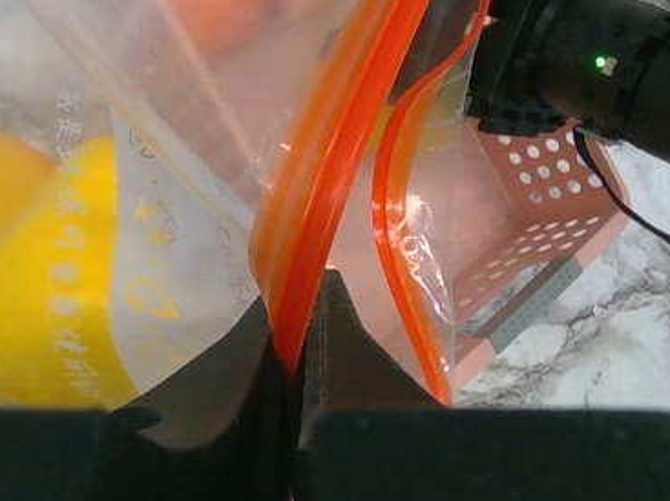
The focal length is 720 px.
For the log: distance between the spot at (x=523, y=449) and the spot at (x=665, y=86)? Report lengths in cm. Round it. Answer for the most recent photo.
The actual distance between the spot at (x=523, y=449) and the spot at (x=665, y=86) is close to 26cm.
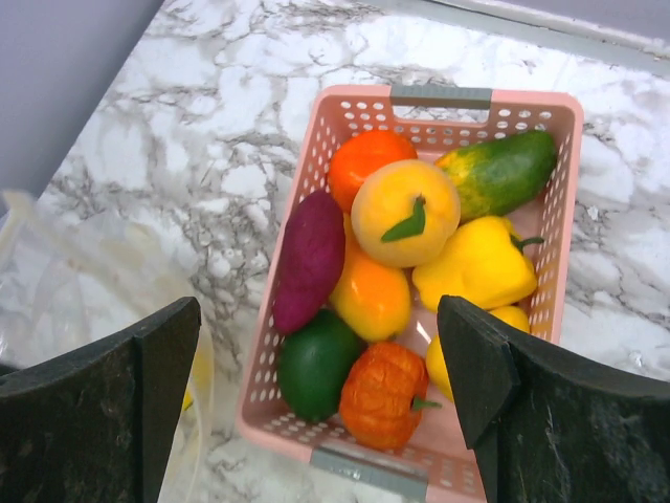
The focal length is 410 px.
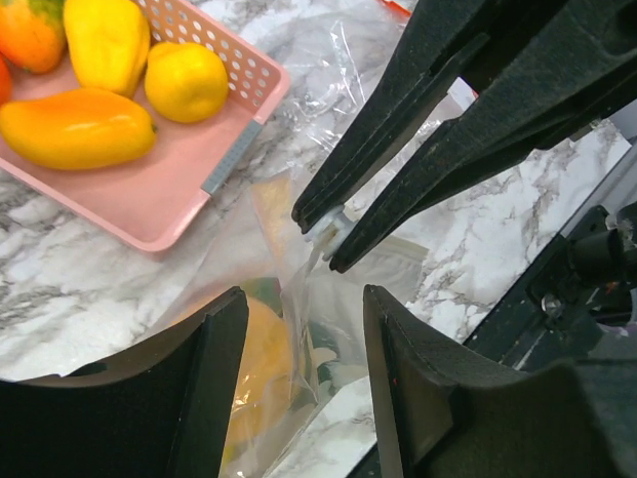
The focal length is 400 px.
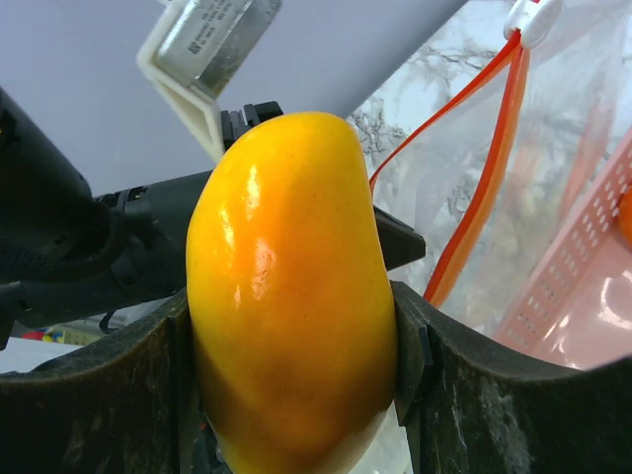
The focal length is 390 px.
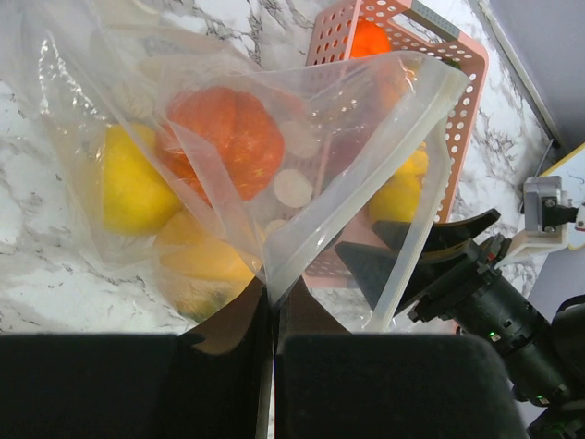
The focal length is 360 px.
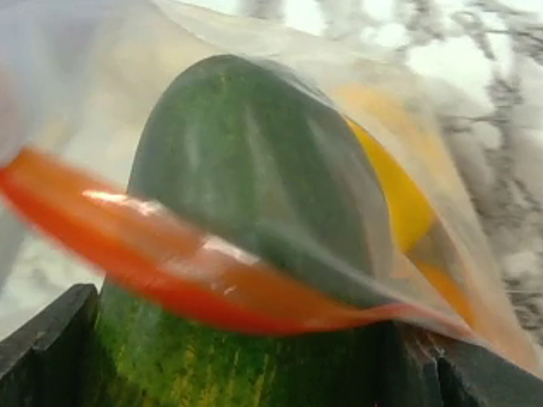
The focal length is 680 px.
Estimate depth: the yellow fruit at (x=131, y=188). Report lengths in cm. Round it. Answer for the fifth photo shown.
Measured from the camera, the yellow fruit at (x=131, y=188) is 22cm away.
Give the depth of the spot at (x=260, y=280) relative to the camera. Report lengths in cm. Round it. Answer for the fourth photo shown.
The camera is separated from the spot at (x=260, y=280) by 10cm.
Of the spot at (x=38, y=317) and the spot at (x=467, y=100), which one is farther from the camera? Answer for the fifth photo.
Depth comparison of the spot at (x=467, y=100) and the spot at (x=38, y=317): the farther is the spot at (x=467, y=100).
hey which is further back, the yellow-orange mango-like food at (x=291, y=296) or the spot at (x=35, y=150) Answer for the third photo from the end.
Of the yellow-orange mango-like food at (x=291, y=296) and the spot at (x=35, y=150), the more remote from the camera is the spot at (x=35, y=150).
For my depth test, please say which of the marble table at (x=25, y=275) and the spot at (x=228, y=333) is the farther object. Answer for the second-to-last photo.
Between the marble table at (x=25, y=275) and the spot at (x=228, y=333), the greater distance from the camera belongs to the marble table at (x=25, y=275).
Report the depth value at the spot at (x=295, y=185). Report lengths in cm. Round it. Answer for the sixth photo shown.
Seen from the camera, the spot at (x=295, y=185) lies at a depth of 11cm.
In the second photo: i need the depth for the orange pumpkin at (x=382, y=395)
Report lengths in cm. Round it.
The distance between the lens and the orange pumpkin at (x=382, y=395) is 29cm.
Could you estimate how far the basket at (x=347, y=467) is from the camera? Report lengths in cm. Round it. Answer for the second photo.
From where the picture was taken, the basket at (x=347, y=467) is about 28cm away.
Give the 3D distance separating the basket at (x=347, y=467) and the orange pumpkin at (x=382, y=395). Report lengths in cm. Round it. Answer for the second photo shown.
A straight line from the basket at (x=347, y=467) to the orange pumpkin at (x=382, y=395) would be 5cm long.
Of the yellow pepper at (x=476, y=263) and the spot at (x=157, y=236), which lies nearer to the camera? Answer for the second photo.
Looking at the yellow pepper at (x=476, y=263) and the spot at (x=157, y=236), what sits nearer the lens is the yellow pepper at (x=476, y=263).
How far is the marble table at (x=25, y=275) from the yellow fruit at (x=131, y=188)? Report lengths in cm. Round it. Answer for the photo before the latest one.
In the real scene, the marble table at (x=25, y=275) and the yellow fruit at (x=131, y=188) are separated by 17cm, point to point.
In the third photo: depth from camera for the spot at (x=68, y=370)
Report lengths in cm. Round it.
Along the camera's viewing axis, the spot at (x=68, y=370) is 33cm out.
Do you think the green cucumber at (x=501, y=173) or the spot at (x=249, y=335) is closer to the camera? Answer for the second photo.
Of the green cucumber at (x=501, y=173) and the spot at (x=249, y=335), the lower depth value goes to the green cucumber at (x=501, y=173).
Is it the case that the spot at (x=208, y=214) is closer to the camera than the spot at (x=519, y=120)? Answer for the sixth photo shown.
yes
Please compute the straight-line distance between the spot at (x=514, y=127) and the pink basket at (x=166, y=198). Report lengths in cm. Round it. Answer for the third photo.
Measured point to point, the spot at (x=514, y=127) and the pink basket at (x=166, y=198) are 36cm apart.
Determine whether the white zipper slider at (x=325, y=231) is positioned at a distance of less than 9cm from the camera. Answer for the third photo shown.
no
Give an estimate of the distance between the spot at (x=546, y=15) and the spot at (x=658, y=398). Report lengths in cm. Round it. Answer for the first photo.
Going straight from the spot at (x=546, y=15) to the spot at (x=658, y=398) covers 36cm.
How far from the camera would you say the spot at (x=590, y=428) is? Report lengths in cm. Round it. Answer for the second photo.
The image puts the spot at (x=590, y=428) at a depth of 6cm.
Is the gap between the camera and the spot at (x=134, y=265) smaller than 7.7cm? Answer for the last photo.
no
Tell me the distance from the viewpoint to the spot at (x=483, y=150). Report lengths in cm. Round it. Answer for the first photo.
Relative to the camera, the spot at (x=483, y=150) sits at a depth of 48cm.
